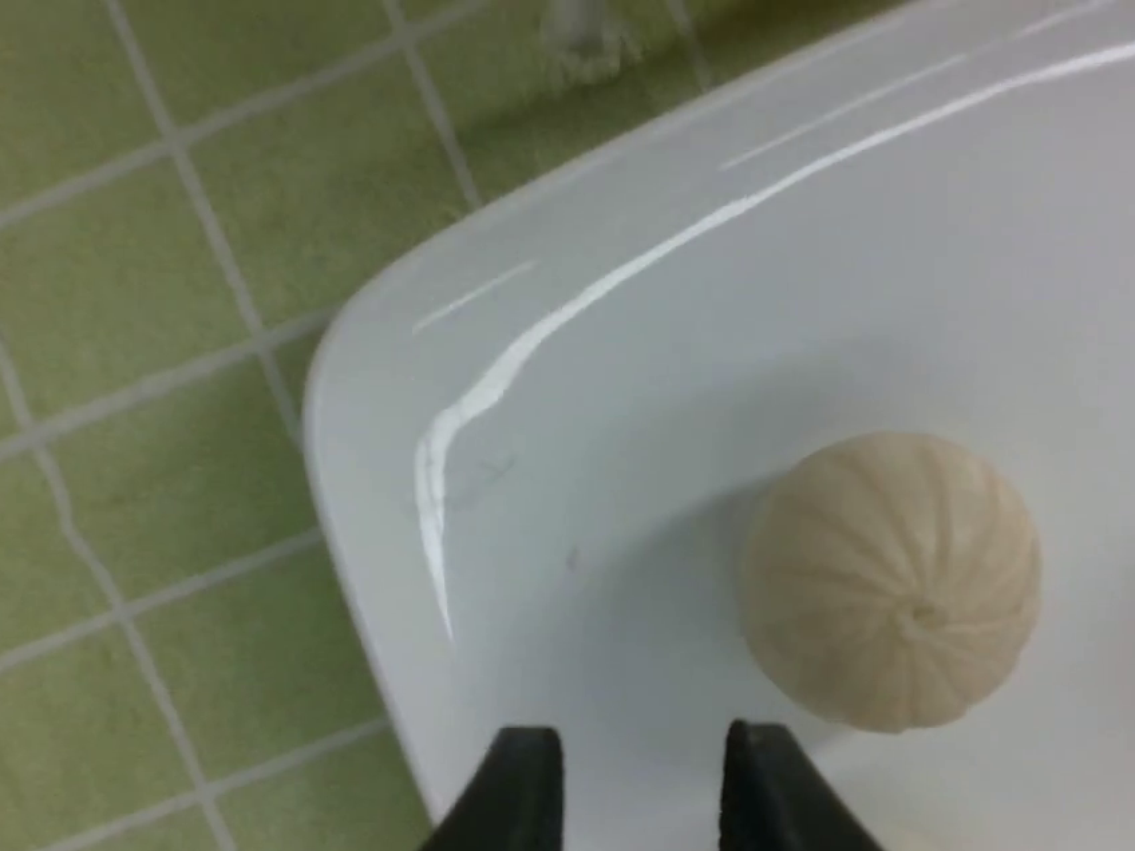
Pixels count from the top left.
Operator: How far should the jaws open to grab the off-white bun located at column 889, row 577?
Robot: ~5.1 cm.
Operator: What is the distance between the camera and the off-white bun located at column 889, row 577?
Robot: ~20.2 cm.
